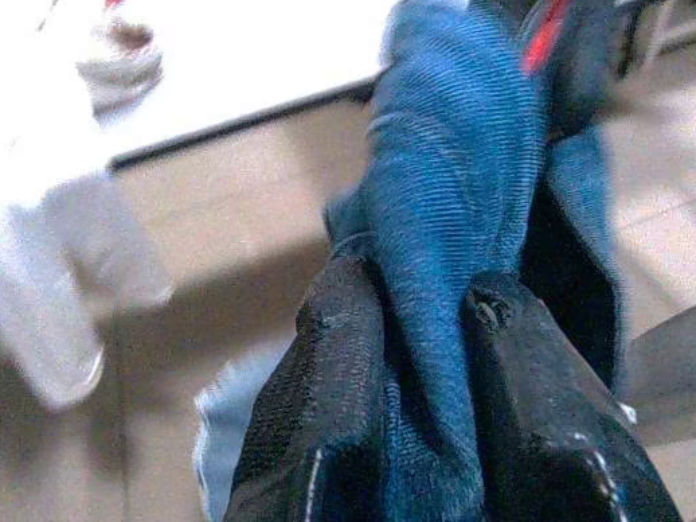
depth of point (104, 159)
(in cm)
About 45.2 centimetres.
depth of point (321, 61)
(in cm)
About 50.3 centimetres.
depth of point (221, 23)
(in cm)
About 58.6 centimetres.
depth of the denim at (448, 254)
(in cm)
About 8.3 centimetres.
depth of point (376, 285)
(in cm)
About 8.4 centimetres.
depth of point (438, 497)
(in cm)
About 6.8 centimetres.
